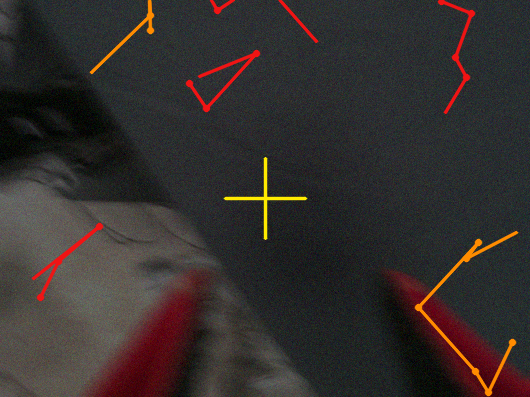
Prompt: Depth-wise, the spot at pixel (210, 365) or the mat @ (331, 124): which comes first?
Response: The mat @ (331, 124) is closer.

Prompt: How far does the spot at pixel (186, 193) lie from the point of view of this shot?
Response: That's 0.239 m.

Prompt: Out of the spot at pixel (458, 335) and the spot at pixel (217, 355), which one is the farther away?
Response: The spot at pixel (217, 355) is the more distant one.

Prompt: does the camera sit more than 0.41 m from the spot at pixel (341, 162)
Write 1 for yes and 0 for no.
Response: 0

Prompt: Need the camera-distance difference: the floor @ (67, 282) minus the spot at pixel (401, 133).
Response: Depth difference is 1.299 m.

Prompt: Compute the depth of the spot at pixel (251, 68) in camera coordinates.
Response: It's about 0.200 m away.

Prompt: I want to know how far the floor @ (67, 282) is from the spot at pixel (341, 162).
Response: Roughly 1.681 m.

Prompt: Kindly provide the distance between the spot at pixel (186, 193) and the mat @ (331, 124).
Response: 0.115 m

